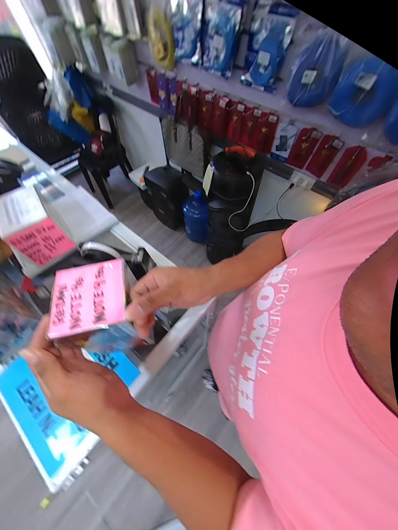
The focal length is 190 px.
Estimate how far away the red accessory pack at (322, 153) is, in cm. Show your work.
Endpoints: (336, 136), (311, 174)
Real span: about 20.5 cm
Span in pixels = sqrt((336 - 311)^2 + (174 - 136)^2) = 45 px
Distance from the camera = focal length * real span / span in pixels = 190 * 20.5 / 45 = 86.6 cm
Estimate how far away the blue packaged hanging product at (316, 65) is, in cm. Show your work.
Endpoints: (331, 33), (301, 107)
Real span: about 29.7 cm
Span in pixels = sqrt((331 - 301)^2 + (107 - 33)^2) = 80 px
Distance from the camera = focal length * real span / span in pixels = 190 * 29.7 / 80 = 70.5 cm
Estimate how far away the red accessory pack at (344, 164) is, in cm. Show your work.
Endpoints: (361, 145), (335, 187)
Real span: about 21.2 cm
Span in pixels = sqrt((361 - 335)^2 + (187 - 145)^2) = 49 px
Distance from the camera = focal length * real span / span in pixels = 190 * 21.2 / 49 = 82.2 cm
